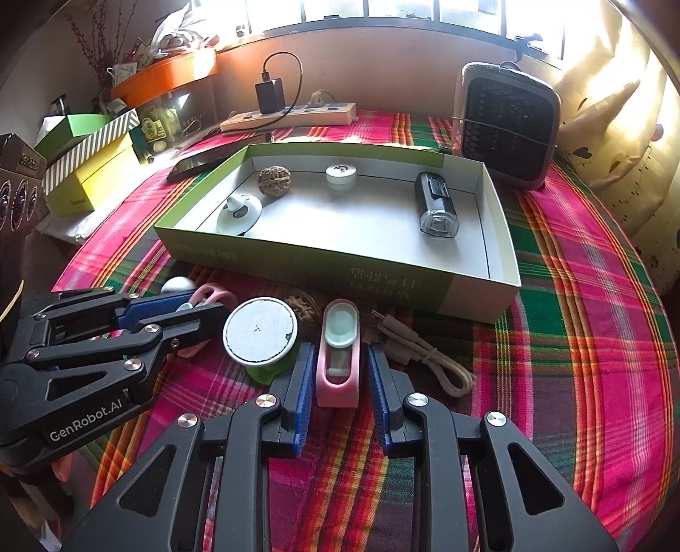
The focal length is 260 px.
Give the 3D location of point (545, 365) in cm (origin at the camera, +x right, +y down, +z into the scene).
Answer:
(12.2, 4.7, 11.2)

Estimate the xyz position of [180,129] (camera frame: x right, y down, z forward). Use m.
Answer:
(-0.360, -0.355, 0.441)

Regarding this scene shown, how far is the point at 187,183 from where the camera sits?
0.926 feet

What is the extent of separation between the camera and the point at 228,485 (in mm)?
43

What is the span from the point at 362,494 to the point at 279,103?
1.740ft

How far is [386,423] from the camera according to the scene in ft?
0.234

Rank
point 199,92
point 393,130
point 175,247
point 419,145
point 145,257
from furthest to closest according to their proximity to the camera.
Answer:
point 199,92 → point 393,130 → point 419,145 → point 145,257 → point 175,247

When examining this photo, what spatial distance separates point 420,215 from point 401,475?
172 millimetres

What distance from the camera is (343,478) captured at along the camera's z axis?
0.091 m

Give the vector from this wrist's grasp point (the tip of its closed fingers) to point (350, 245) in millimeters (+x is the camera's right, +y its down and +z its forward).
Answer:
(7, -64, 50)

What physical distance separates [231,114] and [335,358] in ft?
1.723

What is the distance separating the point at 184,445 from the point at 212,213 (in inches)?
8.35

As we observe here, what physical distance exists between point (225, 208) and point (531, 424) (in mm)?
253

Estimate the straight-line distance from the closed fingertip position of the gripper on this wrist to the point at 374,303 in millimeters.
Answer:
37

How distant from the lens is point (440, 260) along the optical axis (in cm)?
16.6

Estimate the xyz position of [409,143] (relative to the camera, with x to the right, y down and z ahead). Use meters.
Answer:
(0.098, -0.193, 0.311)

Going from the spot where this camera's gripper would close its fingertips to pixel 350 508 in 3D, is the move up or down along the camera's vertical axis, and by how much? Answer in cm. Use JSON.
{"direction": "down", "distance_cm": 6.0}

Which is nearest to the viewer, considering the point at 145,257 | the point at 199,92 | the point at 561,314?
the point at 561,314

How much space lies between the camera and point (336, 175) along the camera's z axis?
0.684 feet

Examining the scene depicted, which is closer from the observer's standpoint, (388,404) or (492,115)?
(388,404)

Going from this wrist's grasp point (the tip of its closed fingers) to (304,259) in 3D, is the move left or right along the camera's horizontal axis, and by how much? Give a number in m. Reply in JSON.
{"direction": "left", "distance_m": 0.018}

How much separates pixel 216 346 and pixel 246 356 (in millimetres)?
50

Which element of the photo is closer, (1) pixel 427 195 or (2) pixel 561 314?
(2) pixel 561 314

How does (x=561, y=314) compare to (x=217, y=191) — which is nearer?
(x=561, y=314)

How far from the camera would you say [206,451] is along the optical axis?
0.192 feet

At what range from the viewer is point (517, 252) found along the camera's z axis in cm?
17.0

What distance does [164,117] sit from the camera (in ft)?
1.287
